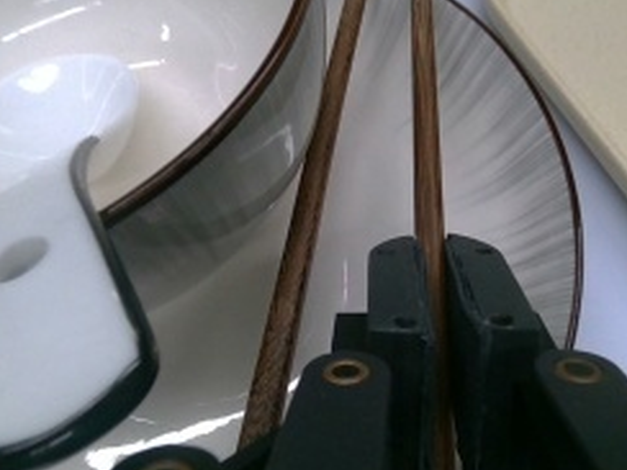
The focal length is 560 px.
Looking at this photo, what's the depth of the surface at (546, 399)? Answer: About 64 millimeters
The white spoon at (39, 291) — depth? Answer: About 55 millimeters
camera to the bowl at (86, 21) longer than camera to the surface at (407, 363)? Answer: Yes
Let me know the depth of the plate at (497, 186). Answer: About 131 millimeters
